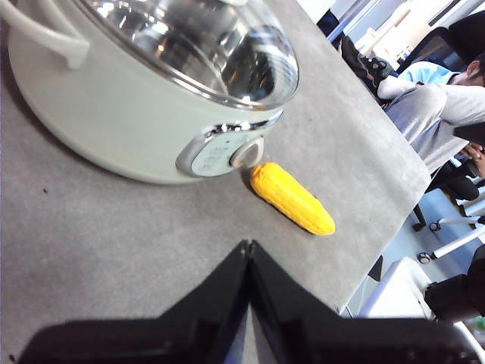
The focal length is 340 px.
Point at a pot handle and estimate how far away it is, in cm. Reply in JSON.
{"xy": [73, 48], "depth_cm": 22.1}
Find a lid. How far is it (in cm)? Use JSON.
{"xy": [226, 49], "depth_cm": 41.6}
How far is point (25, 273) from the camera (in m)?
0.24
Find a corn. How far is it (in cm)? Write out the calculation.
Location: (271, 182)
Edge pixels: (282, 213), (303, 188)
Span in the image = √((303 − 282)² + (213 − 188)²) = 33 px
Real span ≈ 4.2 cm
Depth = focal length × real span ÷ span in the image = 340 × 4.2 ÷ 33 = 43.3 cm
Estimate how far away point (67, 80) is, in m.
0.25
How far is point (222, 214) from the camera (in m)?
0.38
